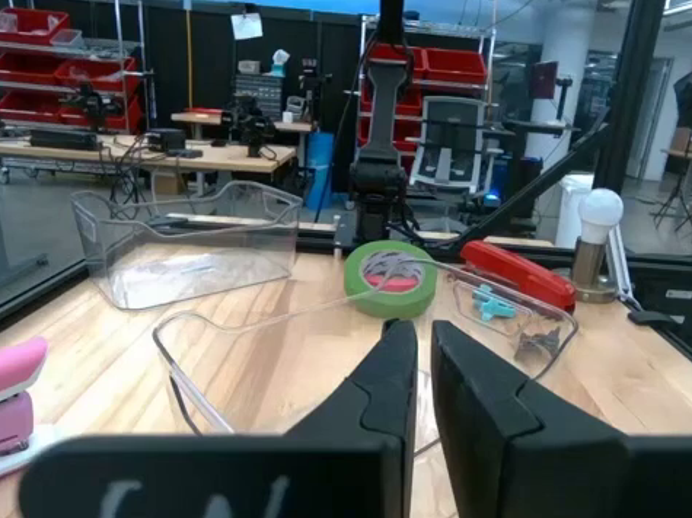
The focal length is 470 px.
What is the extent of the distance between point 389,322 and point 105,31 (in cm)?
484.6

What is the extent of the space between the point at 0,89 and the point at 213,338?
4.56 m

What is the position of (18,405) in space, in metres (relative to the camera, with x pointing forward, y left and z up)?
(0.311, 0.206, -0.093)

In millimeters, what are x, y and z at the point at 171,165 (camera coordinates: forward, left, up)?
(1972, 704, 380)

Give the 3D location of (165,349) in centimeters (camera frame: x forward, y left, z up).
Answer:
(46.5, 17.2, -8.8)

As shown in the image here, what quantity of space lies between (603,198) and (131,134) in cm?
245.3

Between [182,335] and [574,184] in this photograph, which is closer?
[182,335]

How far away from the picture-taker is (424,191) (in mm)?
3405

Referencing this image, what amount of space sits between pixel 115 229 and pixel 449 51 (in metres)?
3.63

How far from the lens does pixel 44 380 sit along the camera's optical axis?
0.42m

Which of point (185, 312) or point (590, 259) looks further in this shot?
point (590, 259)

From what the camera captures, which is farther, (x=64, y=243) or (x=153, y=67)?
(x=153, y=67)

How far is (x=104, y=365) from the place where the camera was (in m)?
0.44

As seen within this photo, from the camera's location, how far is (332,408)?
6.6 centimetres

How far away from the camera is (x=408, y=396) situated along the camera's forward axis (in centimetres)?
7.1

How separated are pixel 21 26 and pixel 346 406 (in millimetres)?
5072

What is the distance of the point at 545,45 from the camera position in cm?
394.8

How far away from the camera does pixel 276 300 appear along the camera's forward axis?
0.59m

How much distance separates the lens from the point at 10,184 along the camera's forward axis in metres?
4.51

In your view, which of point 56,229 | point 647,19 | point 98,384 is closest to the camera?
point 98,384

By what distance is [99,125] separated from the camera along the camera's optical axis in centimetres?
253.3

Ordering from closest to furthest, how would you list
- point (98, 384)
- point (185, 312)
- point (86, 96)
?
1. point (98, 384)
2. point (185, 312)
3. point (86, 96)

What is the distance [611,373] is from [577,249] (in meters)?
0.24
